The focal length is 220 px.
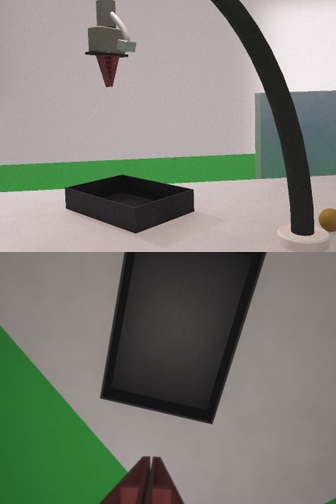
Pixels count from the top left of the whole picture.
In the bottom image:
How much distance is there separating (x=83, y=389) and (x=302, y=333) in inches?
14.97

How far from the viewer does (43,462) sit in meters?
1.232

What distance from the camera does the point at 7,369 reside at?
1.105 metres

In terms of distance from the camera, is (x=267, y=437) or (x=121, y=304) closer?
(x=121, y=304)

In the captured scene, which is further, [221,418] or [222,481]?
[222,481]

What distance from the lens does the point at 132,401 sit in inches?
13.73

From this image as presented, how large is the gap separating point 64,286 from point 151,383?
20.9 centimetres

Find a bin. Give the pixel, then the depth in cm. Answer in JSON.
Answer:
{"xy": [178, 329], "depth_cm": 35.7}

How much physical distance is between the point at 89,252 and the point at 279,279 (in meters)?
0.293

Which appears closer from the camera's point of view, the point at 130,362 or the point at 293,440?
the point at 130,362

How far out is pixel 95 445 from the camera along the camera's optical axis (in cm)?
119.7

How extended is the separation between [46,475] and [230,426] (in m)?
1.266

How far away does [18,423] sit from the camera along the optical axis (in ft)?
3.859

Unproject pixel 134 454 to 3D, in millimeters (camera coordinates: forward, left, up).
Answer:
(419, 64, -147)

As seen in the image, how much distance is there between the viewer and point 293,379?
0.375 metres

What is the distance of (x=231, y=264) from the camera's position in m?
0.331

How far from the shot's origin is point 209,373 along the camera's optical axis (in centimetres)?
37.3

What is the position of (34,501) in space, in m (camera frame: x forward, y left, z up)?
(1.299, 0.789, -0.730)
